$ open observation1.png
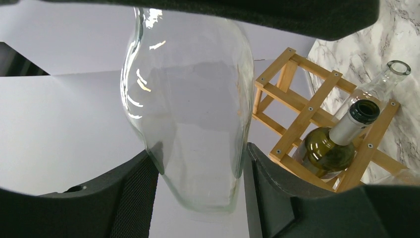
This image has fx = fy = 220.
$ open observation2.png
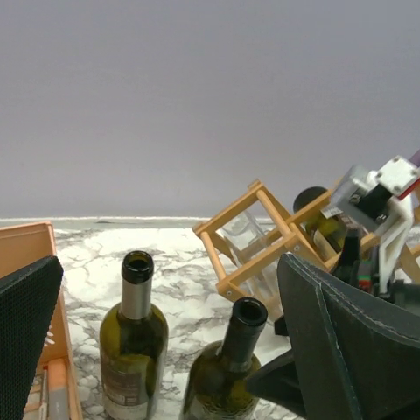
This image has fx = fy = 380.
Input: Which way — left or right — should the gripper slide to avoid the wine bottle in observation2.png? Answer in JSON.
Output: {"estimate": "right"}
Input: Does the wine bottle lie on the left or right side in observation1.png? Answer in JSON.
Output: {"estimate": "right"}
